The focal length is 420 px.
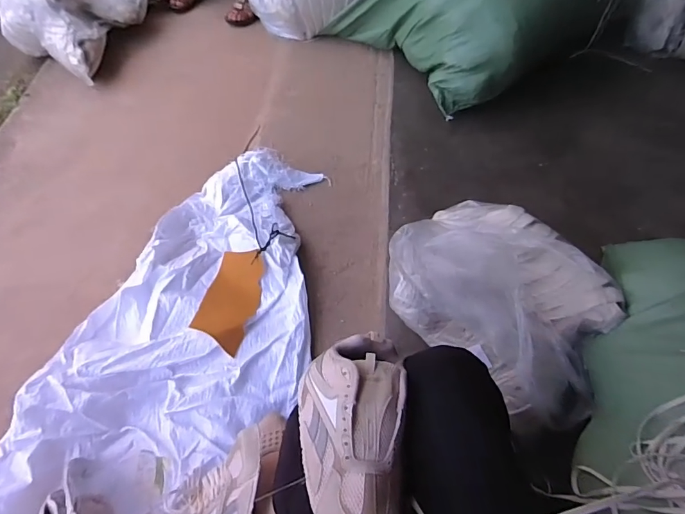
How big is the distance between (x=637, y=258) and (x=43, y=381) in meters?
1.310

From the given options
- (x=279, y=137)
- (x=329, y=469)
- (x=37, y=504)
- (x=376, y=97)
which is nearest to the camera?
(x=329, y=469)

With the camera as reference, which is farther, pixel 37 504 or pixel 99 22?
pixel 99 22

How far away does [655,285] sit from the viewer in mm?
935

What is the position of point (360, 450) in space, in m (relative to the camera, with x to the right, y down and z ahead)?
(0.022, 0.210, 0.462)

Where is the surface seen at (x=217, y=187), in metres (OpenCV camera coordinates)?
(-0.336, -0.192, 1.189)

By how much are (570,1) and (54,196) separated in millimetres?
1693

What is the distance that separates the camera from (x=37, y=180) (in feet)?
4.285

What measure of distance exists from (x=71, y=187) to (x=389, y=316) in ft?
3.290

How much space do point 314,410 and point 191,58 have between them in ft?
4.843

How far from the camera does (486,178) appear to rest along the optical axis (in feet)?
4.191

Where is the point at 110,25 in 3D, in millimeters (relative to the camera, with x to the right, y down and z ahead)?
(-808, -815, 1559)

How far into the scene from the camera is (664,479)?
0.566 metres

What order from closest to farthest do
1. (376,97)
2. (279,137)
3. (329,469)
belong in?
(329,469), (279,137), (376,97)

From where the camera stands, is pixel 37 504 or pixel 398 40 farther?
pixel 398 40

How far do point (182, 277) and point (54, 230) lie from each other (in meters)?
0.471

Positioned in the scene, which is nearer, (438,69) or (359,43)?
(438,69)

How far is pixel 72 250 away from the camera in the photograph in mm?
1181

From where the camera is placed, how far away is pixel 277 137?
1.283m

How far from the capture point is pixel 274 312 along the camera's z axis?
994 millimetres

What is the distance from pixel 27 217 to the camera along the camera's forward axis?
123.0cm

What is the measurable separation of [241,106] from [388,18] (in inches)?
22.24

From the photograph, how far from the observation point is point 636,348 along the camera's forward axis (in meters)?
0.713
